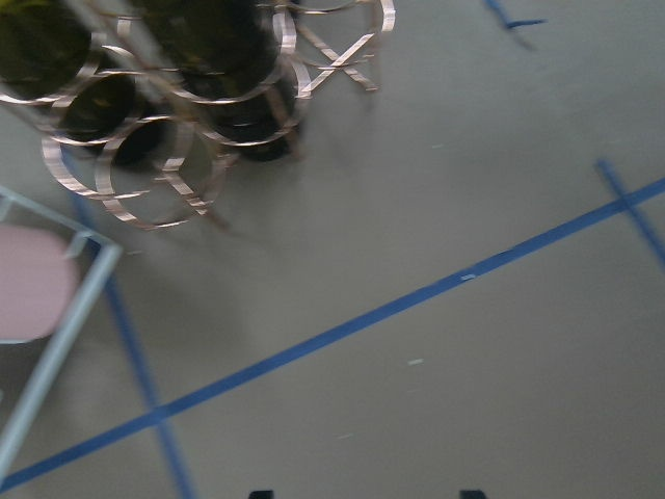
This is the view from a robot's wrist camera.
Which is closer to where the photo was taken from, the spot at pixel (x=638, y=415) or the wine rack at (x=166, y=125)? The spot at pixel (x=638, y=415)
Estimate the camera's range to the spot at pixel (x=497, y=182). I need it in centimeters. ~38.6 cm
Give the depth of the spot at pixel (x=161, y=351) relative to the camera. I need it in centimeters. ~37.8 cm
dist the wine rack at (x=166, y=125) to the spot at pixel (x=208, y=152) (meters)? ~0.045 m
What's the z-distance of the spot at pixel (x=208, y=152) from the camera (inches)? ~16.2 in
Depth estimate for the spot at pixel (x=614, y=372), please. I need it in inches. ~13.6 in
